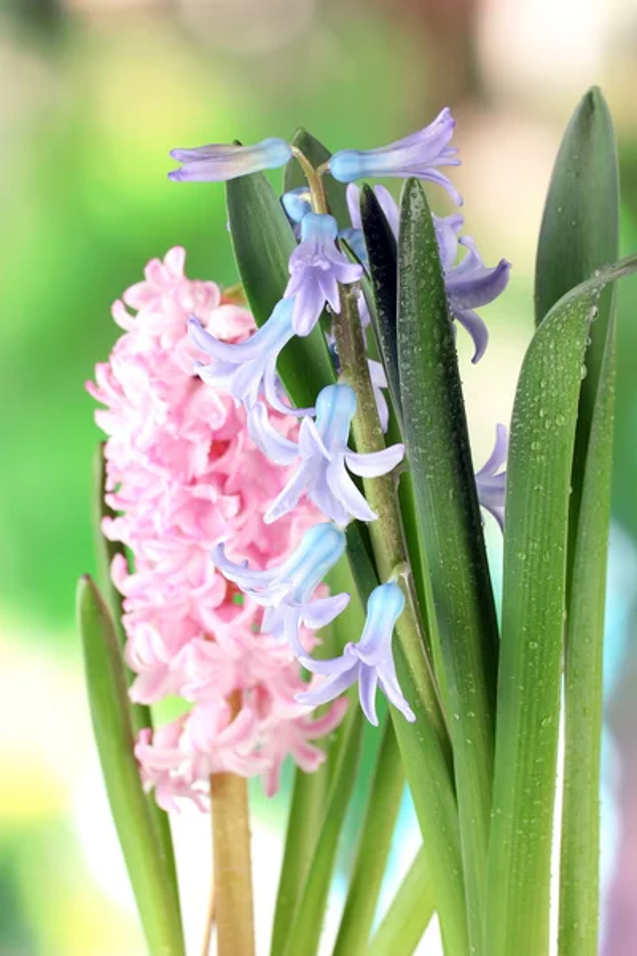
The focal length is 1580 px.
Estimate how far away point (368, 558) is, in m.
0.351
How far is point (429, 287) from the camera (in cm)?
32.4
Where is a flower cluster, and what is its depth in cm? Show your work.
Pixel: (339, 400)
Edges: (320, 701), (344, 152)
Span in the image = sqrt((344 - 320)^2 + (701 - 152)^2) = 550 px
Real span: about 11.3 cm
Distance from the camera = focal length * real span / span in the image = 1580 * 11.3 / 550 = 32.5 cm
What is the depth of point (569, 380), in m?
0.326
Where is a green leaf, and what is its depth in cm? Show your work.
Pixel: (449, 525)
Edges: (411, 180), (475, 945)
Span in the image = sqrt((475 - 411)^2 + (945 - 180)^2) = 768 px
Real span: about 16.2 cm
Distance from the camera = focal length * real span / span in the image = 1580 * 16.2 / 768 = 33.3 cm
